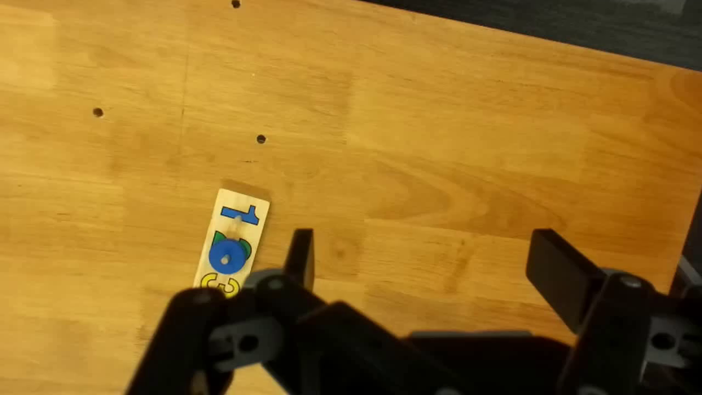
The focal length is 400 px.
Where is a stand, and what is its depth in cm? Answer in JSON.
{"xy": [252, 233], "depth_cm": 42.6}
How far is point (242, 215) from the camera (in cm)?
42.3
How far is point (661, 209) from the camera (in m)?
0.46
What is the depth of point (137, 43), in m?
0.39
